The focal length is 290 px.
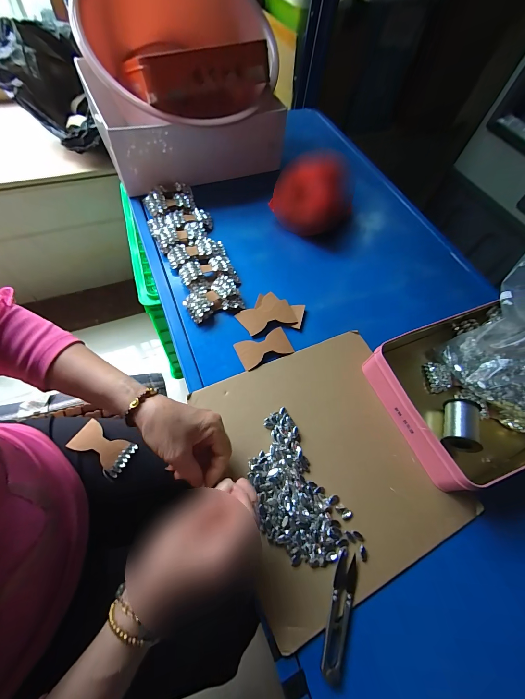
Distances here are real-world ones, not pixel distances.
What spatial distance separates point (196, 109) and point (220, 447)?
24.69 inches

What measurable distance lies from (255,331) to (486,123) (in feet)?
3.716

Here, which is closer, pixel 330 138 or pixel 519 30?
pixel 330 138

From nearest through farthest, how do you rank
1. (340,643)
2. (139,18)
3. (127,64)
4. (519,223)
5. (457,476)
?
(340,643)
(457,476)
(127,64)
(139,18)
(519,223)

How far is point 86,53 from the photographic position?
0.490 metres

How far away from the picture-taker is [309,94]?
105.4 centimetres

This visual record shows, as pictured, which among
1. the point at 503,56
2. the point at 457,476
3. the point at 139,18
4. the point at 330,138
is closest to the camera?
the point at 457,476

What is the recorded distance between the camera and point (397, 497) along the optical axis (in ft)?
1.137

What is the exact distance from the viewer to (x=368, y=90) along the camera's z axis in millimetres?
1094

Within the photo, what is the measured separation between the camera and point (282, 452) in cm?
35.6

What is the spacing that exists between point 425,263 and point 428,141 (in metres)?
1.147

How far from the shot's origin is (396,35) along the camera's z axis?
3.071 feet

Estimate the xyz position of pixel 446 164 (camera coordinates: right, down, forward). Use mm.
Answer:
(882, -887, 1373)

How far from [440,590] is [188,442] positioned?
56.0cm

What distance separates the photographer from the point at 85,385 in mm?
288

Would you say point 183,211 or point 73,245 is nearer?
point 183,211

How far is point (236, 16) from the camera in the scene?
23.83 inches

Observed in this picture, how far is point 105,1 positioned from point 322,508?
0.971 m

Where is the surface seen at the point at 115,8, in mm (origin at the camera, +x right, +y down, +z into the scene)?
(-294, -683, 575)

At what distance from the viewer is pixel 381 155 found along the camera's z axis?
1351 mm

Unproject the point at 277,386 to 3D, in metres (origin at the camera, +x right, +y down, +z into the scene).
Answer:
(0.022, 0.053, 0.417)

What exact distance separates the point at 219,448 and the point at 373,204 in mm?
665

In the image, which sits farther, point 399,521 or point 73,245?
point 73,245
